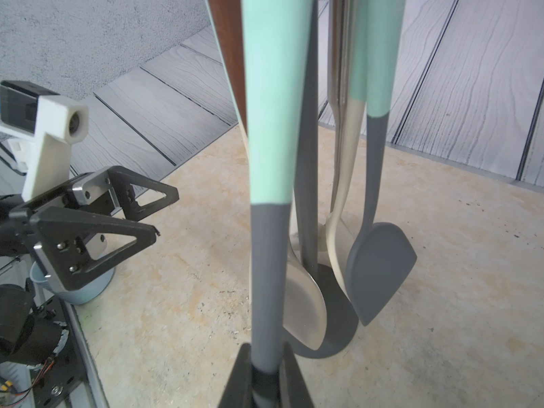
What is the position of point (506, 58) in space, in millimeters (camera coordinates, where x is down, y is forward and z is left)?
(-210, 379, -366)

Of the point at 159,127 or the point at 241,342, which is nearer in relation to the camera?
the point at 241,342

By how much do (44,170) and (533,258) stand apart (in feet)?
1.998

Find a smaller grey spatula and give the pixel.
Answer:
(380,269)

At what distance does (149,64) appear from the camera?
0.606 metres

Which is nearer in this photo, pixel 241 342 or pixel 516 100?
pixel 241 342

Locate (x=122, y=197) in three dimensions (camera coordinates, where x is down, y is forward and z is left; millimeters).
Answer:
(-7, 274, 181)

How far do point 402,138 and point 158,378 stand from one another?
25.34 inches

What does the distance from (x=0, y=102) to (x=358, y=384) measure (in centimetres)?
44.9

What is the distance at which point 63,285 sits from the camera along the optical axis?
184mm

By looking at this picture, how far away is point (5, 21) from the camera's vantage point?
1.375 ft

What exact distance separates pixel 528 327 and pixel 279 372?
15.53 inches

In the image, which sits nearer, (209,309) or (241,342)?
(241,342)

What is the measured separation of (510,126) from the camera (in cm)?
40.7

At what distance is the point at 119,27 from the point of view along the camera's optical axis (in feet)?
1.780

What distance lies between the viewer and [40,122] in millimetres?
188

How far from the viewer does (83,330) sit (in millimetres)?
393

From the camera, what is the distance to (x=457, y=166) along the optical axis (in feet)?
1.550
